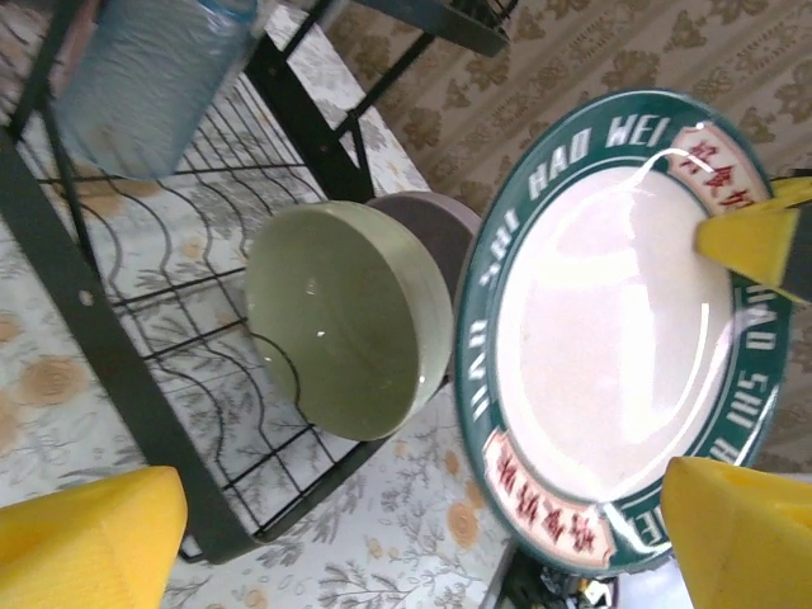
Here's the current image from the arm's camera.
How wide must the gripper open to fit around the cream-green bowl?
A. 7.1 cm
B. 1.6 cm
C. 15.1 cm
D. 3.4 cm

C

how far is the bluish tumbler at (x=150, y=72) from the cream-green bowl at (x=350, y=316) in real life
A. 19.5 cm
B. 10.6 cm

A

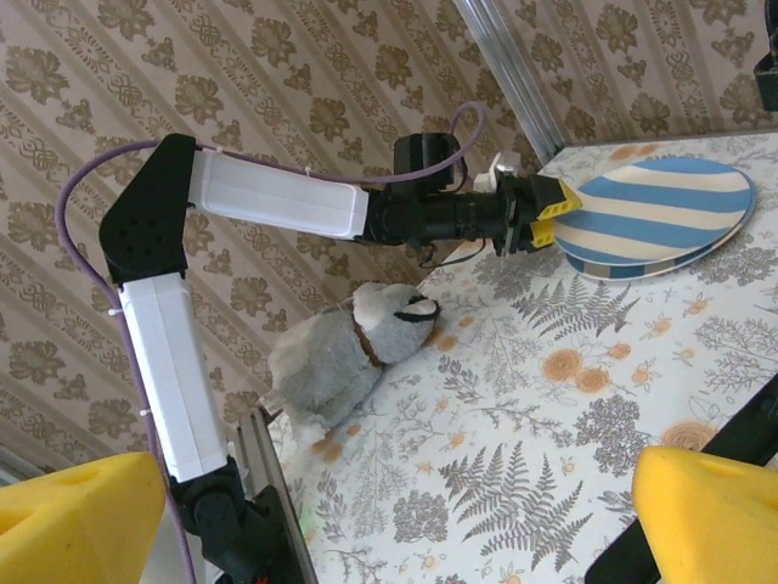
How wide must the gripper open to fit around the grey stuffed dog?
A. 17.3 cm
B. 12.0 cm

B

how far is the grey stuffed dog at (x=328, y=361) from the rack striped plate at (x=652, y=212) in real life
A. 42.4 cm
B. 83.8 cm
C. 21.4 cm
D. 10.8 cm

A

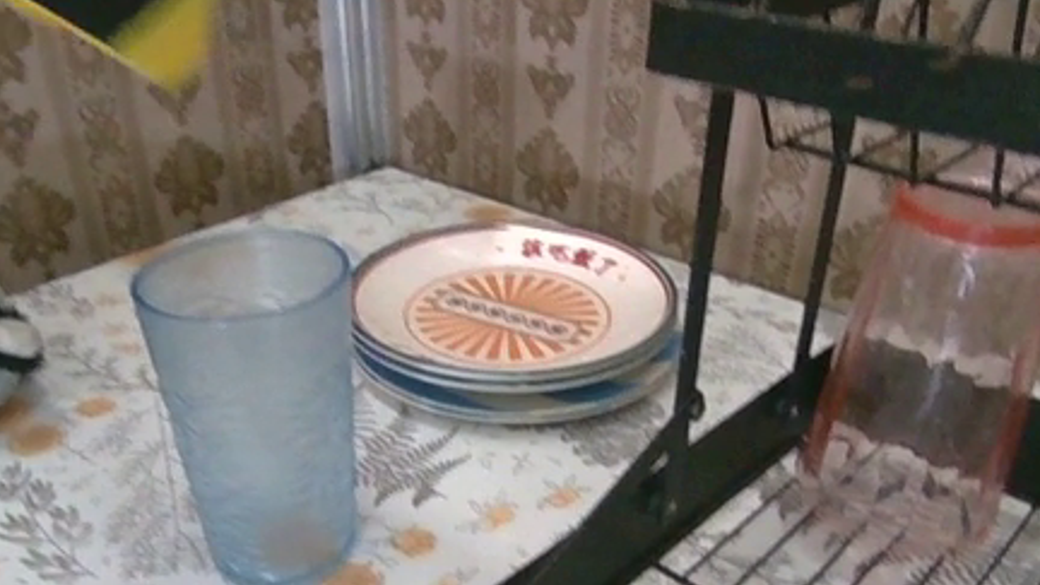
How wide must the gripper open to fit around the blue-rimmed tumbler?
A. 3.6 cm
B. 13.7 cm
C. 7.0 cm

C

